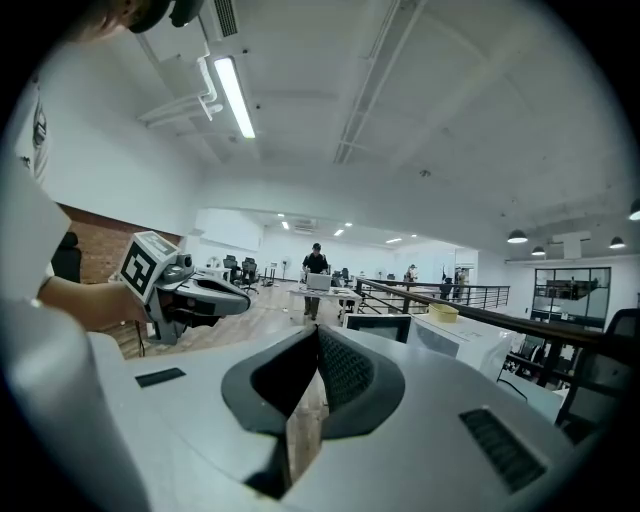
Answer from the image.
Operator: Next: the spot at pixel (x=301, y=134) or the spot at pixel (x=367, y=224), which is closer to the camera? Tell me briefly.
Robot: Going with the spot at pixel (x=301, y=134).
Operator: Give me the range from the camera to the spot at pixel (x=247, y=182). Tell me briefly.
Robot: 9.3 ft from the camera.
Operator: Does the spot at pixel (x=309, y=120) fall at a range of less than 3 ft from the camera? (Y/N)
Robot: N
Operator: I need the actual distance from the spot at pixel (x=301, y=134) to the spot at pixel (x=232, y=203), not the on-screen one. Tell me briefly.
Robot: Looks like 6.3 ft.
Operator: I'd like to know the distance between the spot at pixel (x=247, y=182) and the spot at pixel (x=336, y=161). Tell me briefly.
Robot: Estimated: 6.3 ft.
